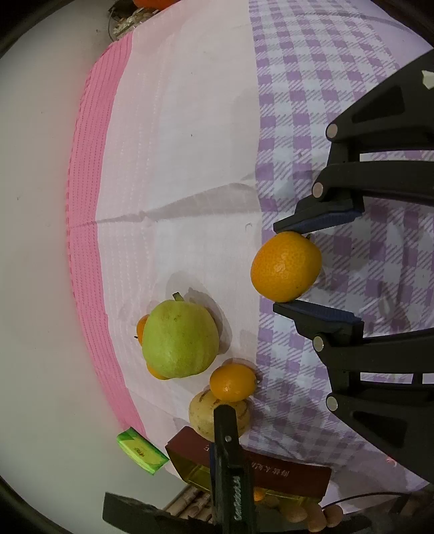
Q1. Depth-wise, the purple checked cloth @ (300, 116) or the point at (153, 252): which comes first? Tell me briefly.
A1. The purple checked cloth @ (300, 116) is nearer the lens.

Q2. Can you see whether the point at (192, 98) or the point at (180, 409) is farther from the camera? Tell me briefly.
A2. The point at (180, 409) is further away.

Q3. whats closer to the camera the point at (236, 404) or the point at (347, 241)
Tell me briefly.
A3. The point at (347, 241) is closer.

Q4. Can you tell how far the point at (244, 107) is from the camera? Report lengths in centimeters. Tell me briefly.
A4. 13.0 cm, roughly.

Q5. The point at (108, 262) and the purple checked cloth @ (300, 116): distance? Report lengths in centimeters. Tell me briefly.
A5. I'd say 27.5 cm.

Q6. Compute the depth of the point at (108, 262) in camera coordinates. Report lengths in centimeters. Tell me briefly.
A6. Maybe 24.9 cm.

